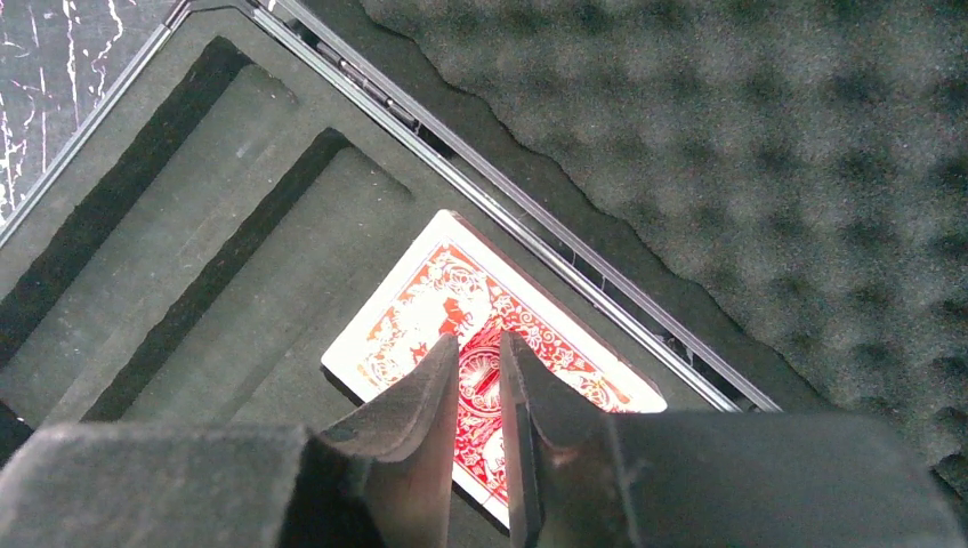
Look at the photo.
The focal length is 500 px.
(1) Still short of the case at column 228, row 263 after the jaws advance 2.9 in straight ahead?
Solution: no
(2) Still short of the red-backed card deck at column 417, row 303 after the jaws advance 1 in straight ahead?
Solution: no
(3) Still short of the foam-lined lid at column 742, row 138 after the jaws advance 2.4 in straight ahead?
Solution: no
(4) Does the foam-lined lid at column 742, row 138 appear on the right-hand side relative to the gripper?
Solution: yes
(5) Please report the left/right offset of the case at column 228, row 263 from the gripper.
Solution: left by 3.6 in
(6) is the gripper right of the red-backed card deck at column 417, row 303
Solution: yes
